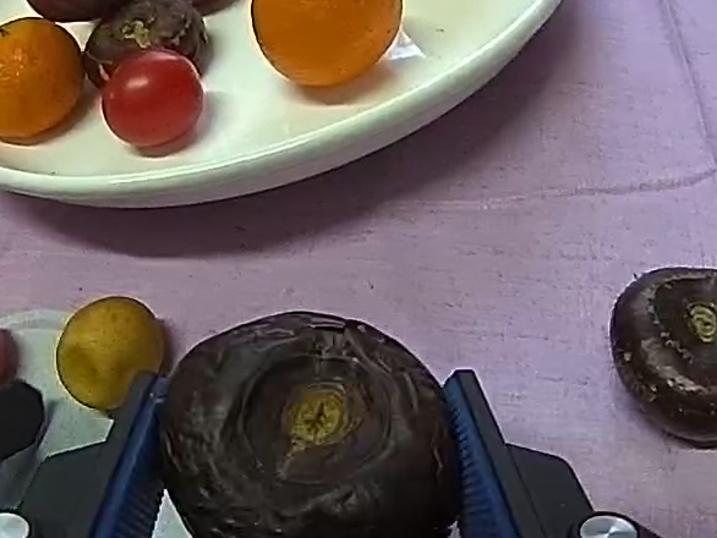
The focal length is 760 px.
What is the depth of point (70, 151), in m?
0.24
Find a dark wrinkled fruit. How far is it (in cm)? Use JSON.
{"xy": [306, 439], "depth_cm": 10.2}
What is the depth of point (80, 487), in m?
0.09
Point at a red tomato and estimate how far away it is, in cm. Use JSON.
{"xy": [151, 98], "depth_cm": 21.6}
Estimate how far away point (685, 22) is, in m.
0.22
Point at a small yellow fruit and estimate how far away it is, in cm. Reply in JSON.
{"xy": [109, 340], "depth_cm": 17.1}
